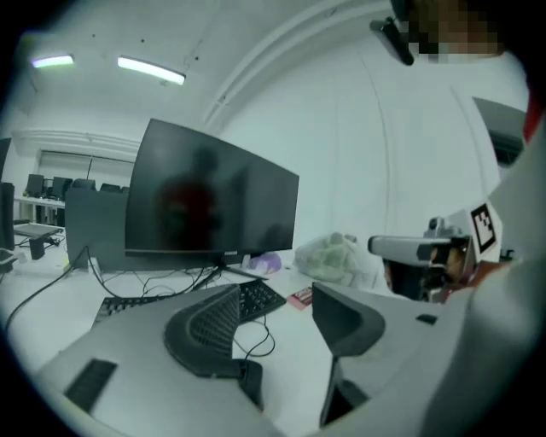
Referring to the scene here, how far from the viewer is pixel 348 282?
43.8 cm

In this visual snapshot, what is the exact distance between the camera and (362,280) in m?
0.40

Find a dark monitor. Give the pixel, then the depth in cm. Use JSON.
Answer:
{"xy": [209, 201], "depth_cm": 35.4}

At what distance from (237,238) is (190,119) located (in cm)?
347.5

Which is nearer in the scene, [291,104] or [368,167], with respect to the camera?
[368,167]

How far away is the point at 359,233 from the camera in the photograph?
0.59 meters

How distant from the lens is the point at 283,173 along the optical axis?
1.801ft

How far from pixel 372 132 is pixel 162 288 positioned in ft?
3.76

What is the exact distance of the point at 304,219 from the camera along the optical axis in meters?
0.82

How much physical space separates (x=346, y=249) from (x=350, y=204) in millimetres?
287

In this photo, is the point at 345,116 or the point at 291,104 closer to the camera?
the point at 345,116

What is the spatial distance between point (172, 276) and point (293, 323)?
1.326 feet

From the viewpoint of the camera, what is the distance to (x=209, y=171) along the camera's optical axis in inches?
13.58

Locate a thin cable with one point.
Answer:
[262,345]

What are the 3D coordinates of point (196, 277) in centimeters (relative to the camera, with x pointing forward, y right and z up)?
(38.1, -26.8, -20.4)

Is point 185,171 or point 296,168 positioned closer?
point 185,171

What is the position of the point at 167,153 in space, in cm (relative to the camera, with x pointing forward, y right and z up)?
(26.2, -28.4, 17.5)

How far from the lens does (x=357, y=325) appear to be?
5.2cm

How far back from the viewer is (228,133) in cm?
207.1
